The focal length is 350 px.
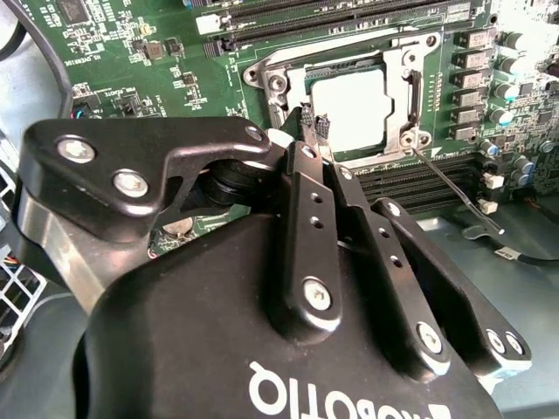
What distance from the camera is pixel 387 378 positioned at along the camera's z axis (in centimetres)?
7.0

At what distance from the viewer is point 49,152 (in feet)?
0.228

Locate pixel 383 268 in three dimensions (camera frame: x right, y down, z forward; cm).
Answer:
(2.7, 1.5, 8.7)

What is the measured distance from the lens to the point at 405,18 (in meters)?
0.168

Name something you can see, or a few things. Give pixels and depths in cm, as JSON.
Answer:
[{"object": "cpu cover", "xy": [403, 87], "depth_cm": 18.0}, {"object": "thin metal locking lever", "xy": [456, 188], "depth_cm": 17.6}]

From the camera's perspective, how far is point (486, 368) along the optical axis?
3.44 inches

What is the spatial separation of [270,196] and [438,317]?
0.216ft

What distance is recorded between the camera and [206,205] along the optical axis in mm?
114

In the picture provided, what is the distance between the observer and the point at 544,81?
7.62 inches

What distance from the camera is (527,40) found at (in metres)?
0.177

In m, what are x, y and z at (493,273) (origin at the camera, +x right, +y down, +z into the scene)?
(0.128, 0.039, 0.204)

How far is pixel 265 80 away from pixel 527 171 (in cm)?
17.6

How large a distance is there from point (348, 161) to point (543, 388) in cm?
14.3

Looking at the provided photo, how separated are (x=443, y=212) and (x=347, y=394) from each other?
210mm

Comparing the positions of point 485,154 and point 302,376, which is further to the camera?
point 485,154

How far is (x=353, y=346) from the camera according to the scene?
72 millimetres

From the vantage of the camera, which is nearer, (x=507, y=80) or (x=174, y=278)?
(x=174, y=278)

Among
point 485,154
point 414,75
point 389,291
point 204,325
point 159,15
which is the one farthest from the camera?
point 485,154
